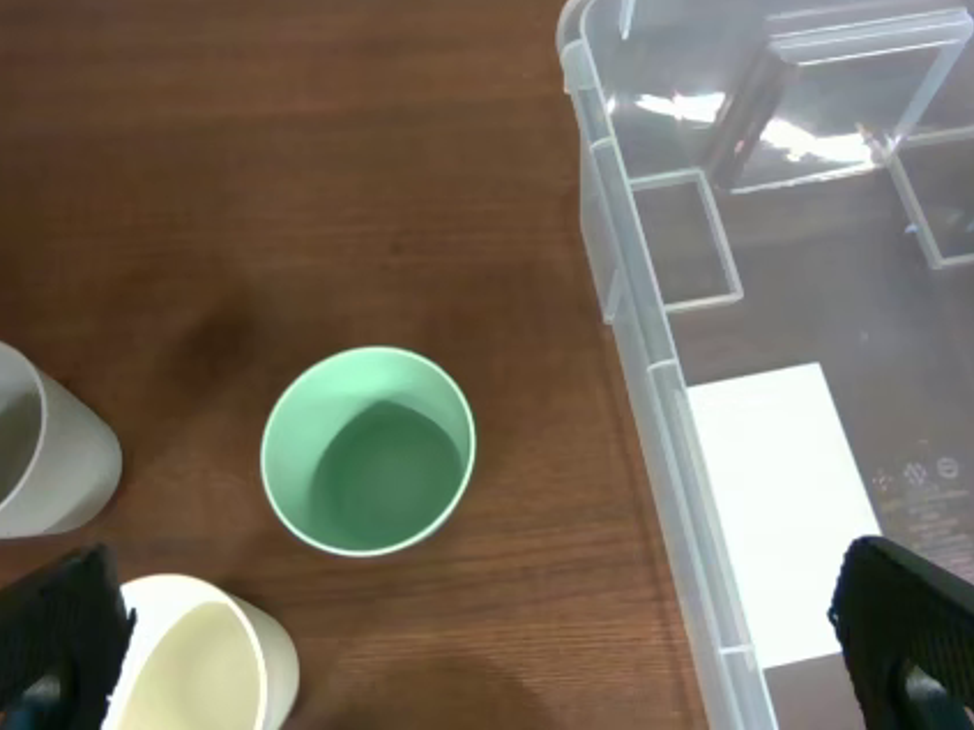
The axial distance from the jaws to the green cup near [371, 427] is 219 mm.
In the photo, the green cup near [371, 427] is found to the left of the gripper.
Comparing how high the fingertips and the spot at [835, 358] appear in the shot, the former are lower.
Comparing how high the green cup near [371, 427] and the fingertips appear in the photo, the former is higher.
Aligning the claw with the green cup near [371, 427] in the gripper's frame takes 54 mm to the left and 126 mm down.
